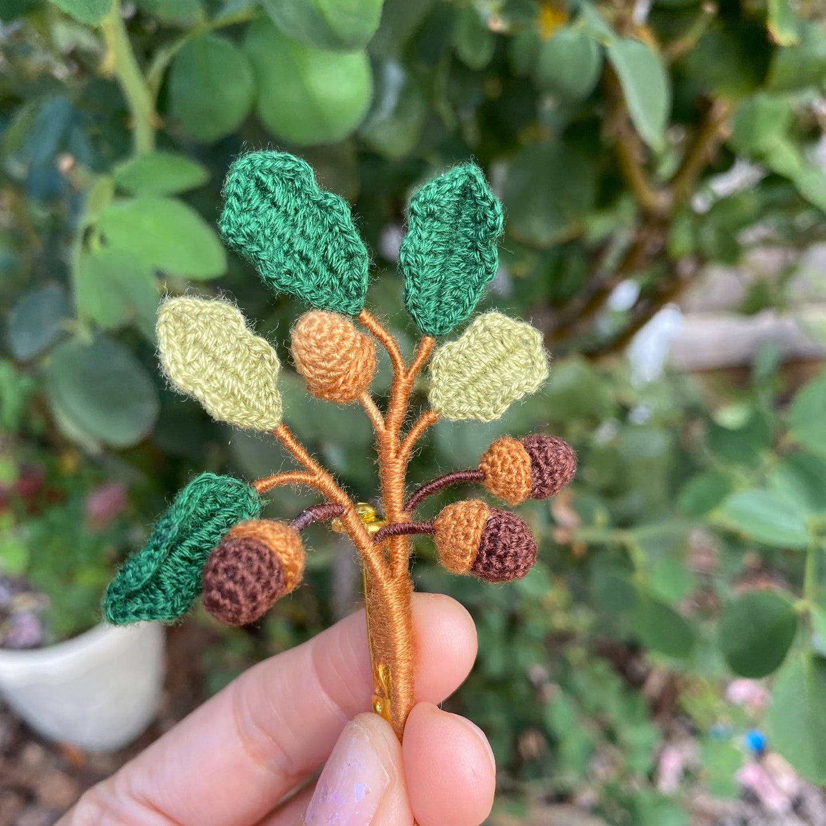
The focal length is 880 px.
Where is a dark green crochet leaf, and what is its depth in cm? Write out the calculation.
Pixel: (450, 248)
Opposite edges: (432, 334), (467, 163)
Size in pixels = sqrt((467 - 432)**2 + (334 - 163)**2) = 175 px
Real size ~ 2.6 cm
Distance = focal length * real size / size in pixels = 880 * 2.6 / 175 = 13.1 cm
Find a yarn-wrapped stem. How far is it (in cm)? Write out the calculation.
Pixel: (397, 544)
Opposite edges: (394, 339), (397, 733)
Size in pixels = sqrt((397 - 394)**2 + (733 - 339)**2) = 394 px
Real size ~ 6.4 cm
Distance = focal length * real size / size in pixels = 880 * 6.4 / 394 = 14.3 cm
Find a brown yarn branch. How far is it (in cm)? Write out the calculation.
Pixel: (340, 499)
Opposite edges: (281, 424), (388, 577)
Size in pixels = sqrt((388 - 281)**2 + (577 - 424)**2) = 187 px
Real size ~ 2.9 cm
Distance = focal length * real size / size in pixels = 880 * 2.9 / 187 = 13.6 cm
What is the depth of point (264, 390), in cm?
12.8
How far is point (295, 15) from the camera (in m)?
0.13
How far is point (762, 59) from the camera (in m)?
0.19
